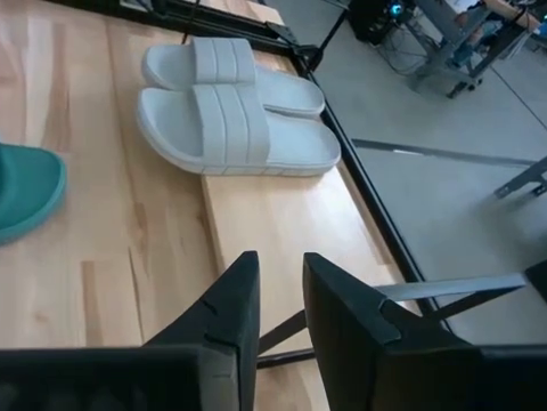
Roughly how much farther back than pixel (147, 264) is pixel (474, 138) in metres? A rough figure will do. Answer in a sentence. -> Measured from the camera, pixel (474, 138) sits behind pixel (147, 264) by 2.91 metres.
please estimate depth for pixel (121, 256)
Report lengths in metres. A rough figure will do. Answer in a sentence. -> Measured from the camera, pixel (121, 256) is 0.35 metres away.
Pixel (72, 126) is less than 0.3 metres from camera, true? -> No
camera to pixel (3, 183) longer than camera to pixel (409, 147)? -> No
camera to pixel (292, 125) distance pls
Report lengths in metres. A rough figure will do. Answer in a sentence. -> The distance between the lens and pixel (292, 125) is 0.48 metres.
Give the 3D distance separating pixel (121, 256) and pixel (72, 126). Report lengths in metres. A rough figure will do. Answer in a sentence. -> Between pixel (121, 256) and pixel (72, 126), the distance is 0.17 metres.
